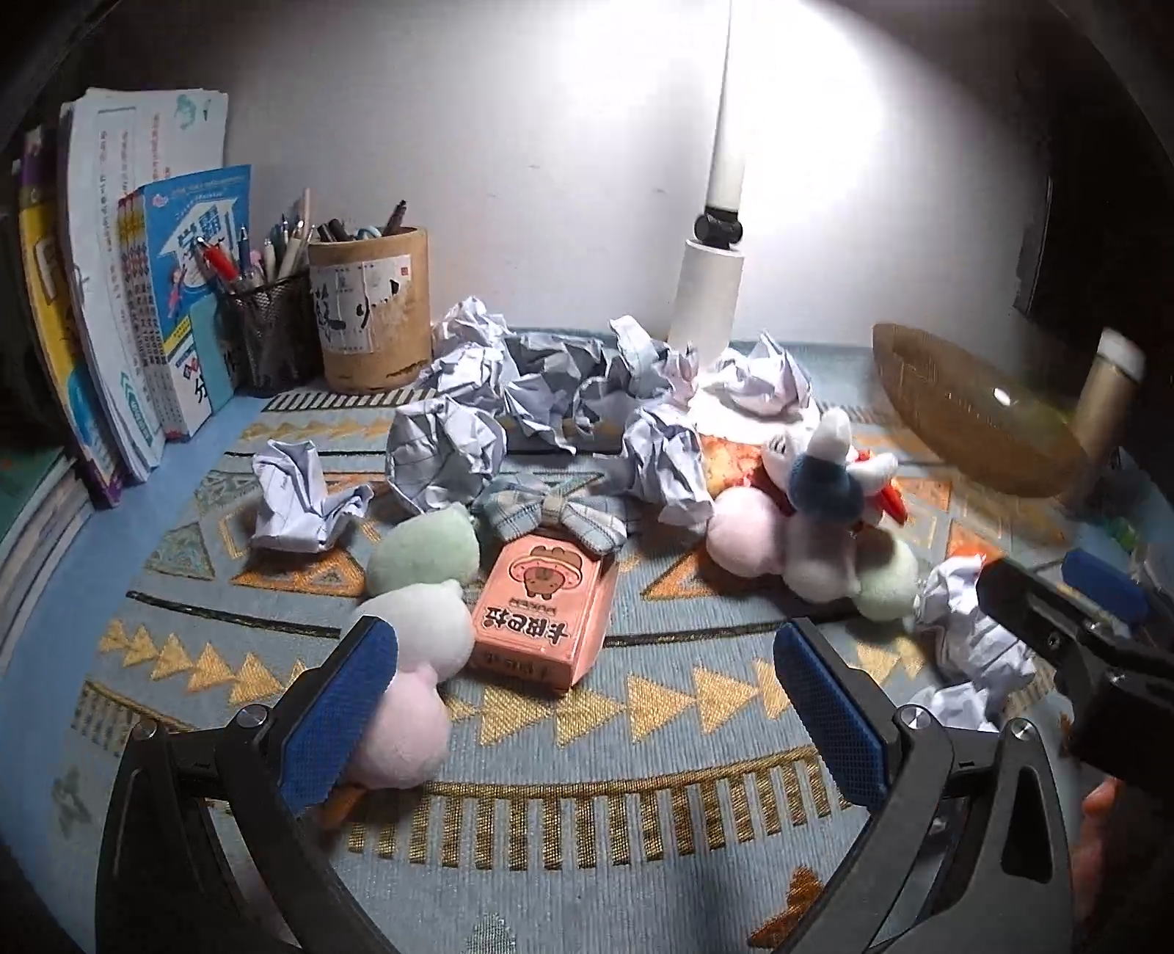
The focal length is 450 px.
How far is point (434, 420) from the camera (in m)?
0.204
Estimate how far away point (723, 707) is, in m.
0.151
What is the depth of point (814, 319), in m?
0.396
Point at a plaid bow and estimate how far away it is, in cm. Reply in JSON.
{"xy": [515, 505], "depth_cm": 19.3}
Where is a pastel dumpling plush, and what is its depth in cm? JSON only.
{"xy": [401, 750], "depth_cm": 10.1}
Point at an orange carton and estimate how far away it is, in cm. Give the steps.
Location: (544, 607)
Opposite edges: (482, 593), (607, 626)
Span in pixels = √((607 − 482)² + (626 − 593)²) = 129 px
Real span ≈ 4.8 cm
Depth = focal length × real span ÷ span in pixels = 450 × 4.8 ÷ 129 = 16.7 cm
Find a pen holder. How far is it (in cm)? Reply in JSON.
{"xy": [275, 316], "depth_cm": 29.2}
